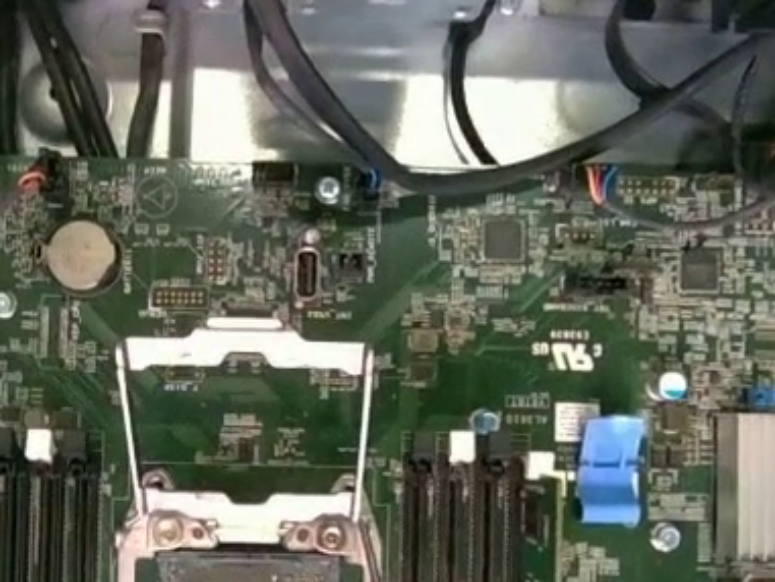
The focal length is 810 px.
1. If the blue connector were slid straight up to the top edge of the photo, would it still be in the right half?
yes
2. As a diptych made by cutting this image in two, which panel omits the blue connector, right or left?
left
